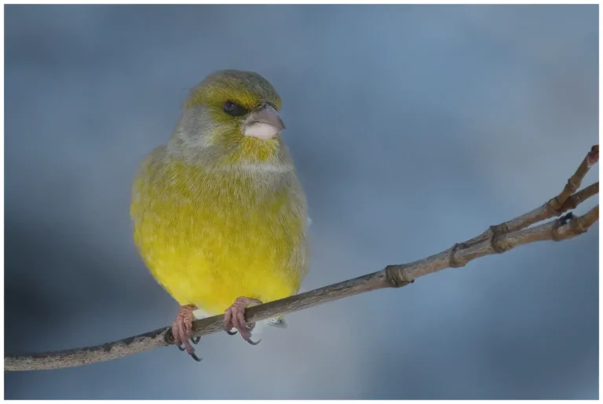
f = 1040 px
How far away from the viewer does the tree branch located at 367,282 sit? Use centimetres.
35.1
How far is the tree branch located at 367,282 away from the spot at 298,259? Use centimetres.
9.5
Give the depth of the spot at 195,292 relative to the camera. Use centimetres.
43.8
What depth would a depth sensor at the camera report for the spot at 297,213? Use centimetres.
44.2
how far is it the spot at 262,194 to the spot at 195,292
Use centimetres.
5.0
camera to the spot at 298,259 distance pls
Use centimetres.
44.3
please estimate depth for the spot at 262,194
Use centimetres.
43.4
